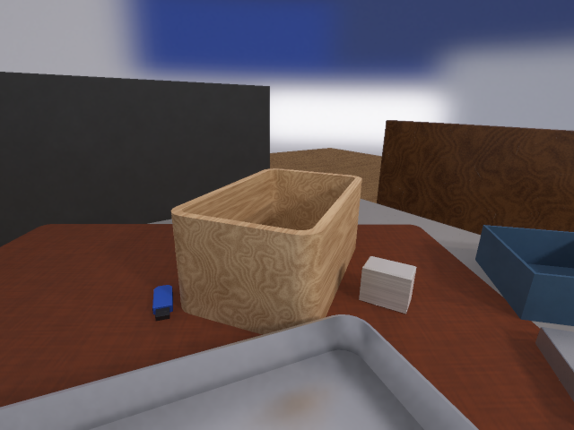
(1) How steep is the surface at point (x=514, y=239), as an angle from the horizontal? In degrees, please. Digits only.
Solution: 90
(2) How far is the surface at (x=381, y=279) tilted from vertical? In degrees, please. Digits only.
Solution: 0
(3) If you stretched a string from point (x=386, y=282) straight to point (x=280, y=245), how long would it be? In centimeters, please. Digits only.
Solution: 12.3
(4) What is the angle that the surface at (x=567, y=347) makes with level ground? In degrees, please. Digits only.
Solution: 0
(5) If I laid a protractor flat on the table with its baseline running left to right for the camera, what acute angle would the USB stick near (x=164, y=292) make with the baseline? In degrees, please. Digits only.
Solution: 71
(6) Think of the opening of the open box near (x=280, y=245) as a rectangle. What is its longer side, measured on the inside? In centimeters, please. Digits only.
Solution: 20.5
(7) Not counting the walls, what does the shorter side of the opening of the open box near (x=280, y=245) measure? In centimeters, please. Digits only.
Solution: 11.9
